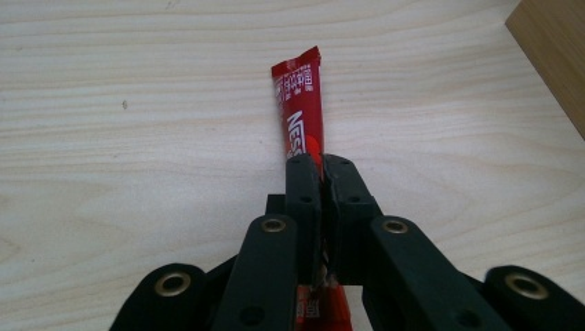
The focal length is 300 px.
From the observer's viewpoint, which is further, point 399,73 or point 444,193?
point 399,73

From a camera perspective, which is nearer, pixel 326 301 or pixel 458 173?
pixel 326 301

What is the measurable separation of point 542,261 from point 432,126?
2.82 inches

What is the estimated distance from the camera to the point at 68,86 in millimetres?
150

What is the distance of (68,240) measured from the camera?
4.54 inches

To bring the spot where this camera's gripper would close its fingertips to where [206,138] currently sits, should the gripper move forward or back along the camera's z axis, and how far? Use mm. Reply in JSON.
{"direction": "forward", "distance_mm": 25}

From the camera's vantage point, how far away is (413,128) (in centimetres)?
14.6

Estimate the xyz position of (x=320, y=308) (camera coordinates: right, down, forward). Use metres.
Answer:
(0.008, 0.040, 0.085)

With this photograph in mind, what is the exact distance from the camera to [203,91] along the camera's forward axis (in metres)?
0.15

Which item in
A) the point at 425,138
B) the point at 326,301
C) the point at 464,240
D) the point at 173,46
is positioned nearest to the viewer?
the point at 326,301

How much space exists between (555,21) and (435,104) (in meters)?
0.08

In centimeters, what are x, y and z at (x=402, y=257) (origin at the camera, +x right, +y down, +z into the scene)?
(2.2, 1.9, 6.0)

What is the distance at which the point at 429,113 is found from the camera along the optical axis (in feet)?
0.49

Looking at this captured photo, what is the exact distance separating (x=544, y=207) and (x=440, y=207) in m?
0.05

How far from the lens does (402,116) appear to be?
0.15 metres

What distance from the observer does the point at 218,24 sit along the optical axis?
0.17 meters

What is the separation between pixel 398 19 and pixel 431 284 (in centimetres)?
17.5

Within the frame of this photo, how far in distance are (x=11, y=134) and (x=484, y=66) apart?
0.24 metres

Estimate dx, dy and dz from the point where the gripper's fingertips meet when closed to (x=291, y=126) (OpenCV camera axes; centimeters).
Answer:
(-1.0, -2.3, 0.8)

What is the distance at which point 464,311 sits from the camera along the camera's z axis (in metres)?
0.05

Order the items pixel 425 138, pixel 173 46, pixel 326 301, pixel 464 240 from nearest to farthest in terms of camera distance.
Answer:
pixel 326 301
pixel 464 240
pixel 425 138
pixel 173 46

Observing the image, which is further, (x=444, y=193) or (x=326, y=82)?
(x=326, y=82)

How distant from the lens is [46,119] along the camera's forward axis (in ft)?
0.46

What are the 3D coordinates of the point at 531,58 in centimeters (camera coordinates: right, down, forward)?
(13.7, -6.1, 17.0)

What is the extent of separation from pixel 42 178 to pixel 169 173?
0.05 metres

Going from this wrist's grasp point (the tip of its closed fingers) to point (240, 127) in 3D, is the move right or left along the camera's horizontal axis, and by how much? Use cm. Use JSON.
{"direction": "left", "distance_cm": 3.4}

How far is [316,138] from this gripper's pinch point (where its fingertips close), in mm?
18
